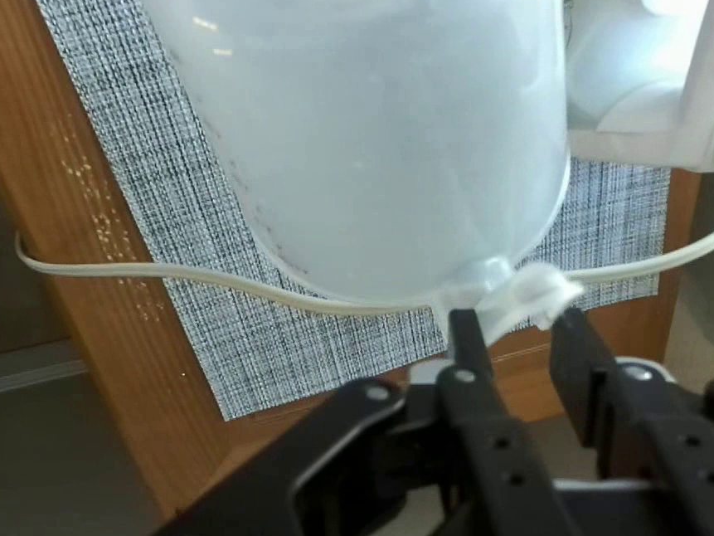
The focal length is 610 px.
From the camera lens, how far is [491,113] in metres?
0.150

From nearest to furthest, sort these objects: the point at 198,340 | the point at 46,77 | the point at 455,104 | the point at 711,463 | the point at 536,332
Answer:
the point at 711,463
the point at 455,104
the point at 46,77
the point at 198,340
the point at 536,332

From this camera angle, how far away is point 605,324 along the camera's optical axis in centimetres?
45.0

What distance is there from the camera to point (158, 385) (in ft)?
1.288

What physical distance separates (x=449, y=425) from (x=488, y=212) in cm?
7.9

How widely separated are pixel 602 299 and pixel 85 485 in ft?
2.359

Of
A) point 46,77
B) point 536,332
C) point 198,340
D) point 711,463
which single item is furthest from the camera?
point 536,332

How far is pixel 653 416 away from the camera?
0.101 m

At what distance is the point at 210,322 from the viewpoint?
14.82 inches

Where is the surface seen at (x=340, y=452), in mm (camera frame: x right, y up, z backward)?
(-3, -31, -102)

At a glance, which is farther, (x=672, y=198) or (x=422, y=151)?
(x=672, y=198)

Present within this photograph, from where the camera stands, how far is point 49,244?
0.331 metres

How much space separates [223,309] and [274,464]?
0.283 meters

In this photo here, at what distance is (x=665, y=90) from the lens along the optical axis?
267mm

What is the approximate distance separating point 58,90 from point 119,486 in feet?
2.192

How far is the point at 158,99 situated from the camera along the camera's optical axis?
0.999 ft

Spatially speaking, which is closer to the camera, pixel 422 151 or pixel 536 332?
pixel 422 151

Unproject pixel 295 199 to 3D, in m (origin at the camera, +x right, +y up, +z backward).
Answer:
(-0.016, 0.019, -0.168)

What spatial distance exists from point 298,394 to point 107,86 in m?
0.226

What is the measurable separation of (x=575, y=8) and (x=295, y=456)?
0.286m

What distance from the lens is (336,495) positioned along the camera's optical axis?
10.4 cm

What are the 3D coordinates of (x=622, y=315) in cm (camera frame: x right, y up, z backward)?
(20.3, -3.6, -44.8)

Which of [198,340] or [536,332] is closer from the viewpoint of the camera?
[198,340]
